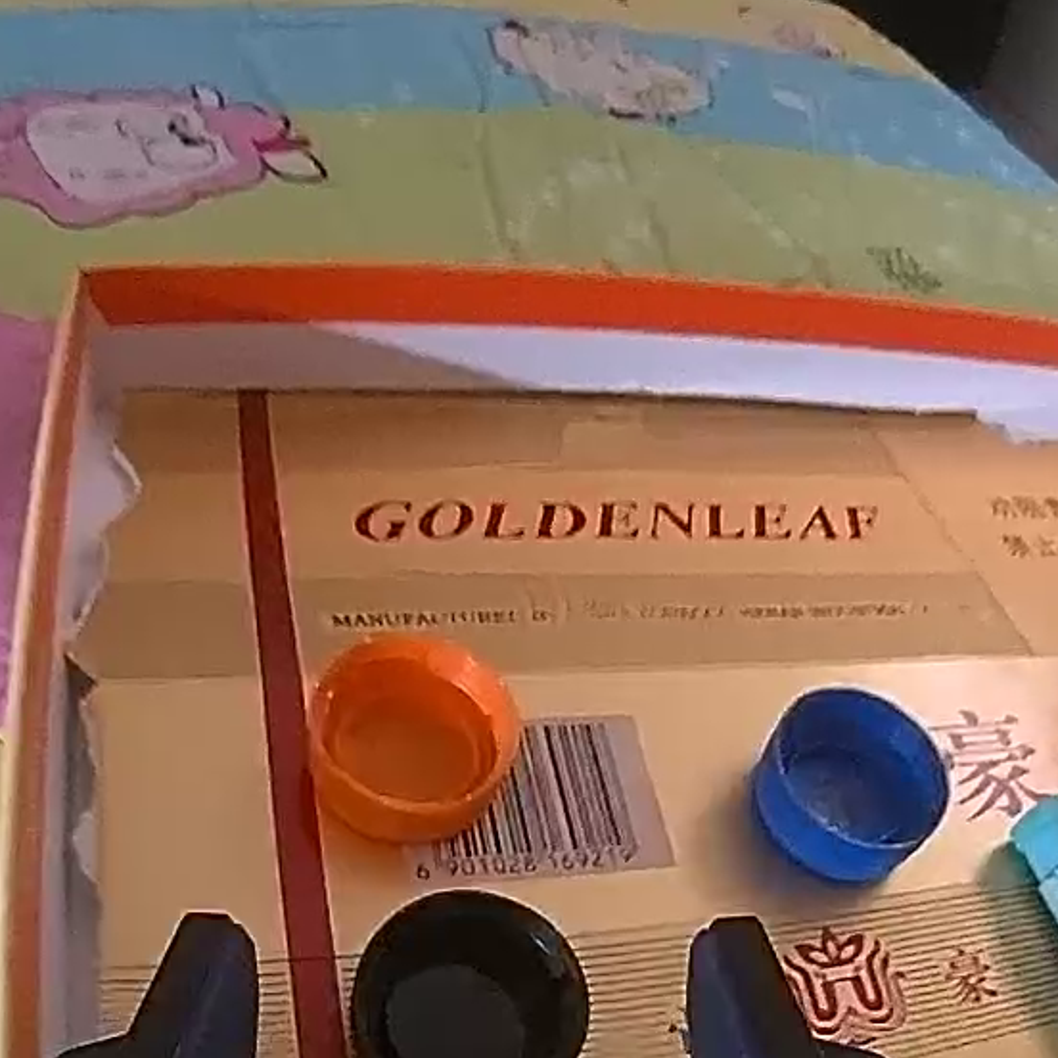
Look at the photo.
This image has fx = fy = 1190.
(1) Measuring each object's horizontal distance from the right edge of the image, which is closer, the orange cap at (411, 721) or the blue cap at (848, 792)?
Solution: the blue cap
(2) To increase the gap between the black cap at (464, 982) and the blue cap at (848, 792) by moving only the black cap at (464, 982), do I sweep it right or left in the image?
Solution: left
